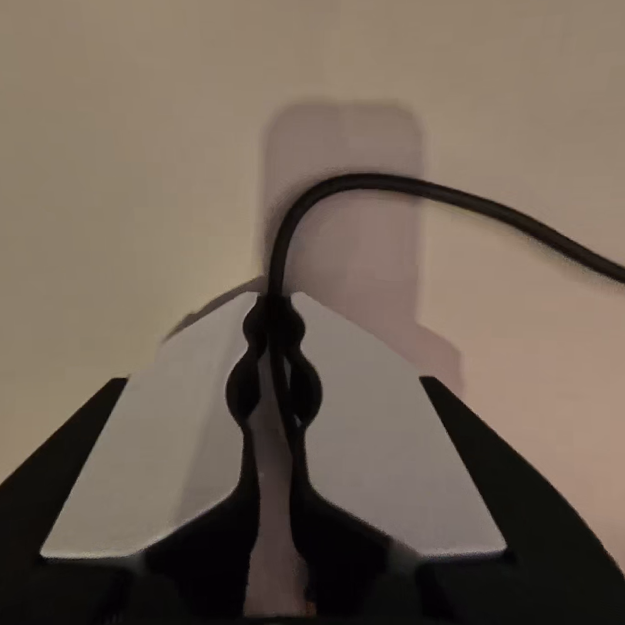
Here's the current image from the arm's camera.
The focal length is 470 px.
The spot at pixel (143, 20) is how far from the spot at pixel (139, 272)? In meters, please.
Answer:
The direct distance between the spot at pixel (139, 272) and the spot at pixel (143, 20) works out to 0.076 m.
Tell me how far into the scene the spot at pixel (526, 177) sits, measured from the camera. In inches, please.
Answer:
The spot at pixel (526, 177) lies at roughly 5.9 in from the camera.
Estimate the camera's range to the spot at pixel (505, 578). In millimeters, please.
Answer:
From the lens, the spot at pixel (505, 578) is about 62 mm away.
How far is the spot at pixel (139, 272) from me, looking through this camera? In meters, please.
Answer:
In this image, the depth of the spot at pixel (139, 272) is roughly 0.147 m.
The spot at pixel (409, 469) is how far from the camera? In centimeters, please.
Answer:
From where the picture was taken, the spot at pixel (409, 469) is about 7.7 cm away.
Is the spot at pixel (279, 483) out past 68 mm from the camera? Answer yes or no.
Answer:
yes
